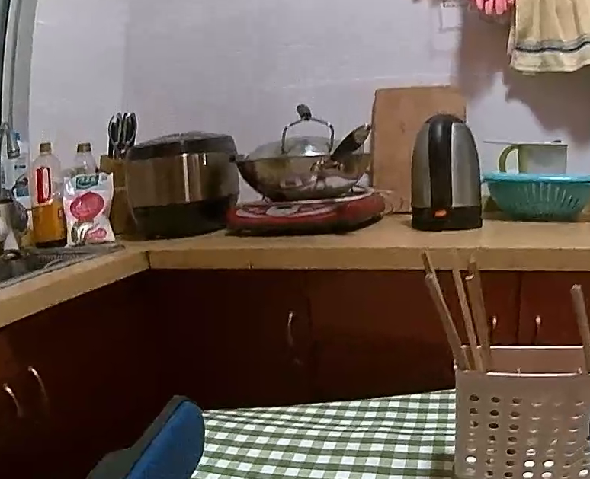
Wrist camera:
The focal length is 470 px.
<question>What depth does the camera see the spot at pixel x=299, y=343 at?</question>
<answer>Around 85.9 centimeters</answer>
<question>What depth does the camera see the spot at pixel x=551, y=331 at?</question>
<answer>Around 68.6 centimeters</answer>
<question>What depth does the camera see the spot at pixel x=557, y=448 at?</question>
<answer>Around 34.6 centimeters</answer>
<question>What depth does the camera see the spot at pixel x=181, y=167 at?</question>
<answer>Around 105.5 centimeters</answer>
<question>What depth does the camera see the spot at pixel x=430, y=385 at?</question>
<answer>Around 77.8 centimeters</answer>
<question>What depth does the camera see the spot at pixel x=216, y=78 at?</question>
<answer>Around 147.6 centimeters</answer>
